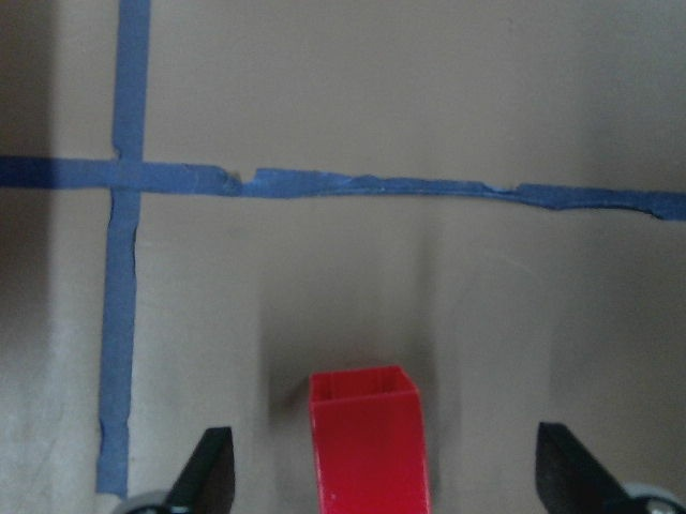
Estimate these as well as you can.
Operator: Looking at this photo, is the surface at (x=366, y=456) farther from the camera than the surface at (x=369, y=137)? Yes or no?
Robot: No
Operator: Please report the distance between the lens and the surface at (x=415, y=276). (Unit: cm) Digits only.
Robot: 17.0
Operator: depth from camera for the surface at (x=90, y=316)
(Unit: cm) Digits only.
Robot: 16.3
Operator: Quick one: depth of the surface at (x=501, y=381), in cm? Digits only.
Robot: 17.2
Operator: From the camera, how far is the surface at (x=295, y=238), in cm? Digits only.
Robot: 16.7
